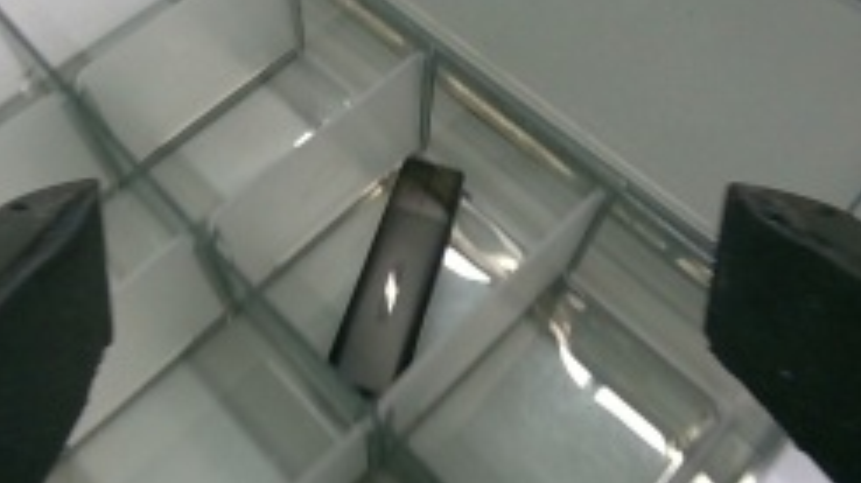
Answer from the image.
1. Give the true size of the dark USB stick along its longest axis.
2.2 in
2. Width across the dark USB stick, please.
0.6 in
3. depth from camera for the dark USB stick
6.6 in
